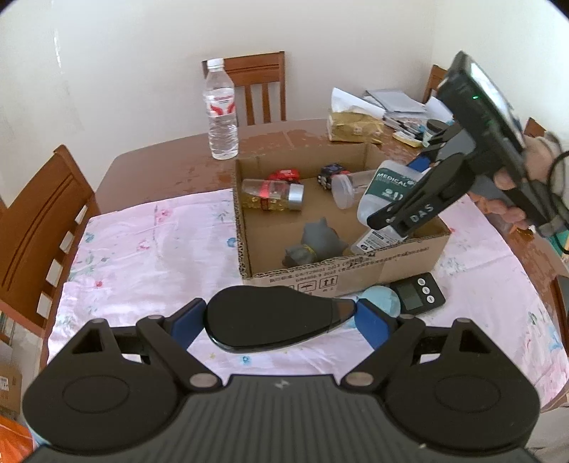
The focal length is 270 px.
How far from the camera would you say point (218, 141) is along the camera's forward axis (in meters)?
0.521

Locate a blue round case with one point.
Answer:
(382, 299)

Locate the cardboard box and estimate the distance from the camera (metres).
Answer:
(355, 274), 0.278 metres

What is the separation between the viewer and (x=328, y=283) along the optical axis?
277 mm

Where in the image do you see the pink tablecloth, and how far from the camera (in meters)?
(149, 249), 0.370 meters

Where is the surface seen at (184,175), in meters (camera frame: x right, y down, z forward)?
(-0.204, -0.133, 0.518)

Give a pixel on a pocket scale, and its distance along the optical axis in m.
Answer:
(418, 294), 0.300 m

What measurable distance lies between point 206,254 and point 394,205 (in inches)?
10.14

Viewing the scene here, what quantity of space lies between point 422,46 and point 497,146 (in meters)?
1.569

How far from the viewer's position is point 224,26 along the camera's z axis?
2.953ft

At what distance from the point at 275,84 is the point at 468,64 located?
1.181 m

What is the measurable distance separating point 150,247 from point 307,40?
1225mm

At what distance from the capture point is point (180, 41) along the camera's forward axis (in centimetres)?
89.9

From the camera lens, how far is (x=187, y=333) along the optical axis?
0.116 m

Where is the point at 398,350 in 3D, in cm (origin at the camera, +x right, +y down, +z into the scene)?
(3.6, 3.4, 7.1)

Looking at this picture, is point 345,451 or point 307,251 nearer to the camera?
point 345,451

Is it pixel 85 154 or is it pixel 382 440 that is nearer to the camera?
pixel 382 440

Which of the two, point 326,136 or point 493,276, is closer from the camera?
point 493,276

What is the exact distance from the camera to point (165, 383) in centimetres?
5.5

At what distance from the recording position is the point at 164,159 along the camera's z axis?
575 mm

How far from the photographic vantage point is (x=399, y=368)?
6.6 cm
